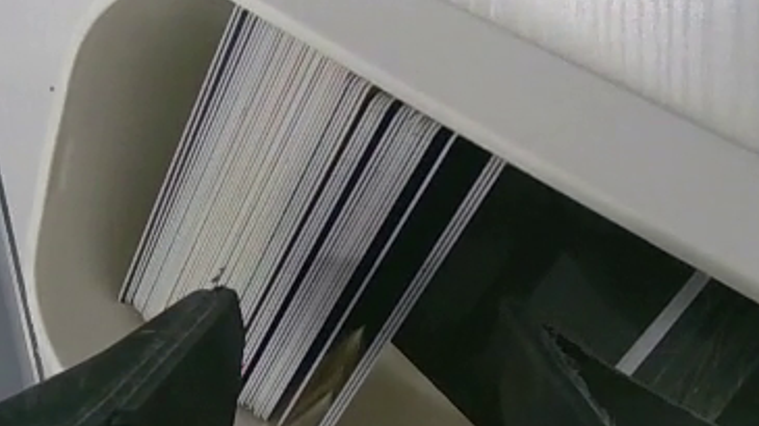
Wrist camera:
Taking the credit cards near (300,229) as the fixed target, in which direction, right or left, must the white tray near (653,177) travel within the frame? left
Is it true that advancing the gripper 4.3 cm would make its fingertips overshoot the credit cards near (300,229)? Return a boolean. true
